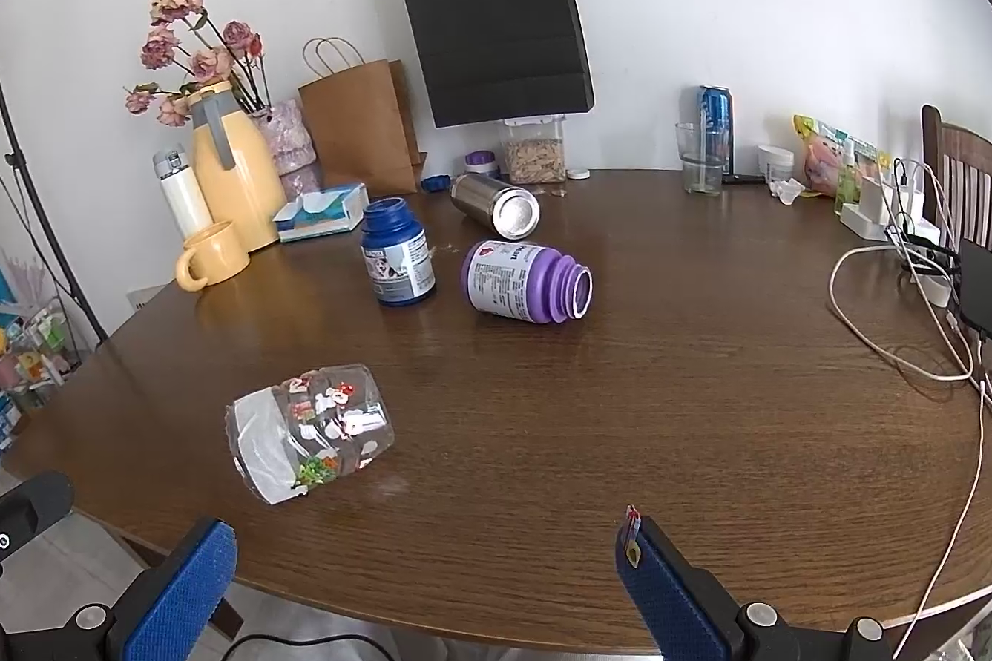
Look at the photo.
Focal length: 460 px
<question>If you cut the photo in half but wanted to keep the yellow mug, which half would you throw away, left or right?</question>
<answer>right</answer>
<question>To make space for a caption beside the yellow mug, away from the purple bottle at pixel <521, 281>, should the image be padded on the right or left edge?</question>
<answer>left</answer>
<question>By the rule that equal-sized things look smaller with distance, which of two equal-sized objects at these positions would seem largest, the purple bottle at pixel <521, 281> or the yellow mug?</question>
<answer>the purple bottle</answer>
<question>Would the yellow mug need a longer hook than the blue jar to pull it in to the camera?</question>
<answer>yes</answer>
